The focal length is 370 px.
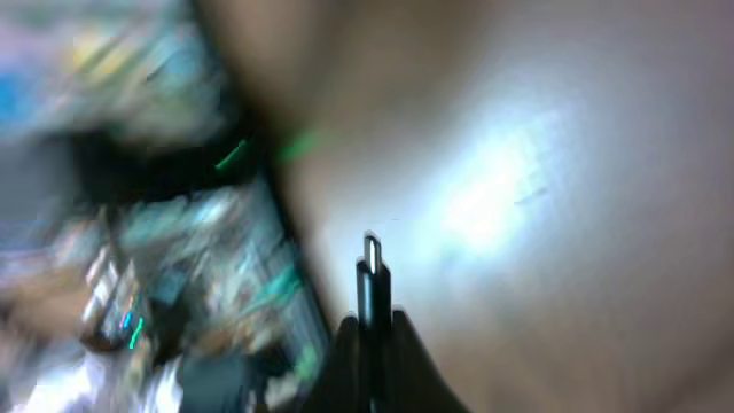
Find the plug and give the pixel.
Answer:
[372, 270]

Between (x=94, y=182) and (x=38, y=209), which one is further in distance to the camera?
(x=94, y=182)

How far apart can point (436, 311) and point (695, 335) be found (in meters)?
0.132

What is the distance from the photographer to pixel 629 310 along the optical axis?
0.159 metres

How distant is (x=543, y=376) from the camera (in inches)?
7.84

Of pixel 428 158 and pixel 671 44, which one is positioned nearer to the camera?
pixel 671 44

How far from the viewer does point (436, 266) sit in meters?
0.236

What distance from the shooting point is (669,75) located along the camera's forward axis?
130 mm

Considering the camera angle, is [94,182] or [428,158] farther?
[94,182]

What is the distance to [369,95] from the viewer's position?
0.241m

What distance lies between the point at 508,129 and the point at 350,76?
0.381 ft

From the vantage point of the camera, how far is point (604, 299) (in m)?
0.166

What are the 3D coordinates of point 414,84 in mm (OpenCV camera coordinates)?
(29, -69, 212)

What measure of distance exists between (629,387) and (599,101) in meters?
0.128

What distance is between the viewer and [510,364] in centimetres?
21.2

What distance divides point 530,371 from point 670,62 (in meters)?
0.161

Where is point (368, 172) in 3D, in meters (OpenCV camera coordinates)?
(0.004, -0.022, 0.260)

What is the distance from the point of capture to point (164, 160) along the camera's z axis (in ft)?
1.097
